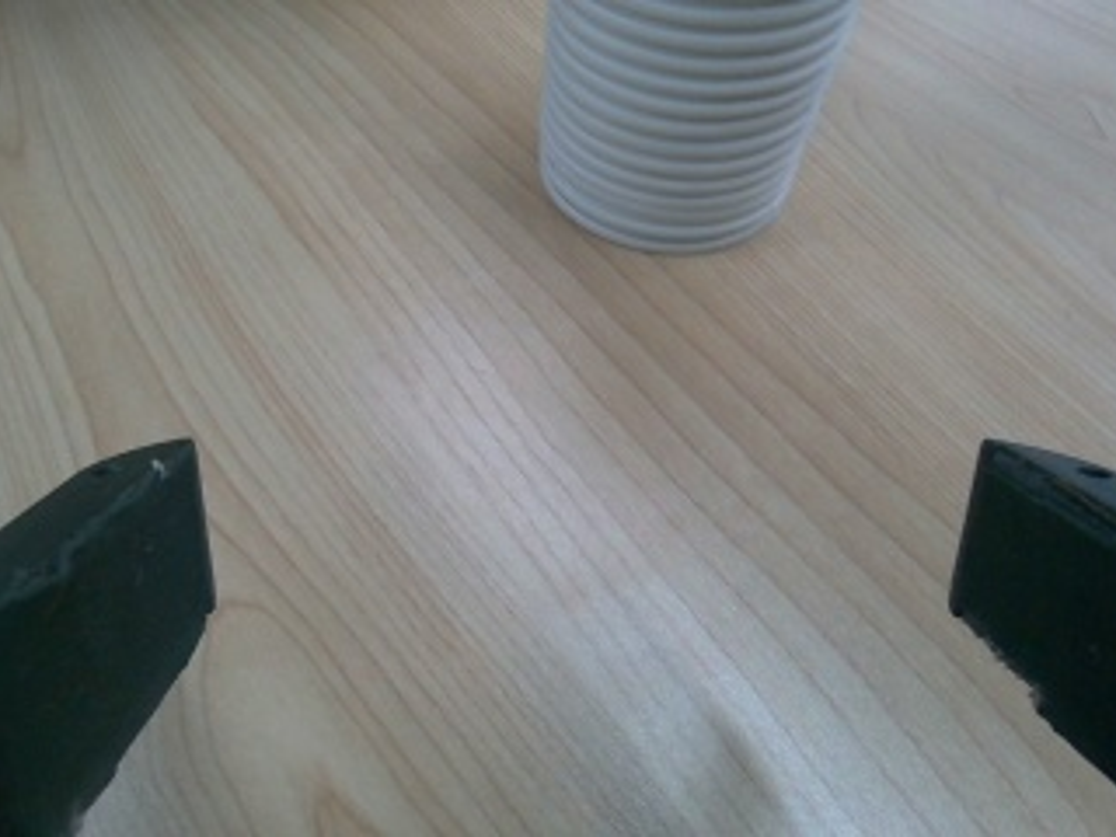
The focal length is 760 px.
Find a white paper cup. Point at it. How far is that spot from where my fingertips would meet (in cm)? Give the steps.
Where the fingertips would meet: at (571, 462), depth ≈ 11.2 cm
White paper cup: at (685, 78), depth ≈ 16.3 cm
Ahead = object depth - fingertip depth = 16.3 - 11.2 = 5.1 cm
Right of the fingertips ≈ 2.9 cm
Down from the fingertips ≈ -8.0 cm
Straight-line distance = √(ahead² + right² + down²) = √(5.1² + 2.9² + (-8.0)²) = 9.9 cm
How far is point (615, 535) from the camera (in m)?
0.16
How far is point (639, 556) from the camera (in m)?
0.16
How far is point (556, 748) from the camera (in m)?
0.14
